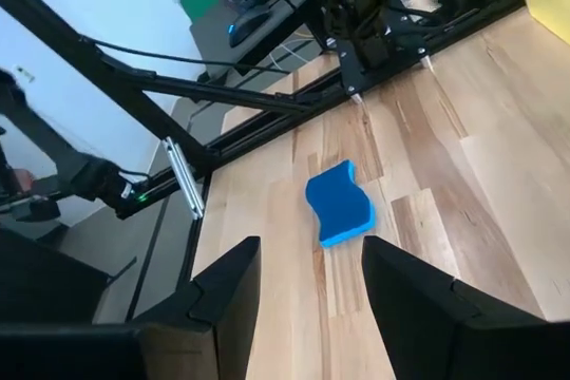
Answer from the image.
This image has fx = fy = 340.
Question: Please work out how wide the blue wavy-edged sponge is. Measure in mm.
Answer: 63 millimeters

